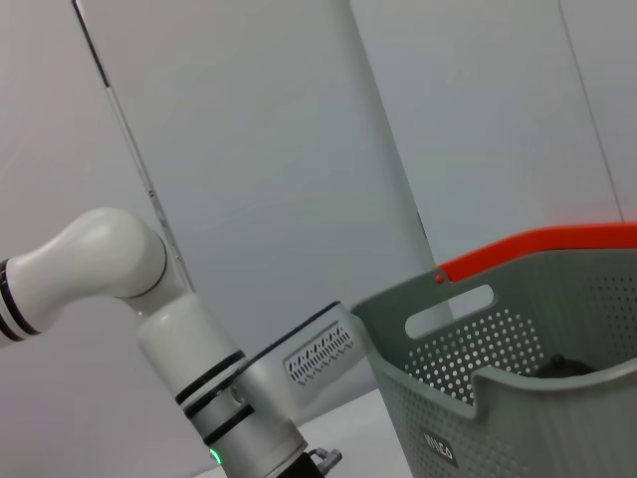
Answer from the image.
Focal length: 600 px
- the spot at pixel (346,270) distance from lens: 90.0 cm
- the spot at pixel (527,69) z-depth: 62.8 cm
- the spot at pixel (621,372)/the spot at pixel (589,261) farther from lens: the spot at pixel (589,261)
- the spot at pixel (387,324) depth value: 63.8 cm
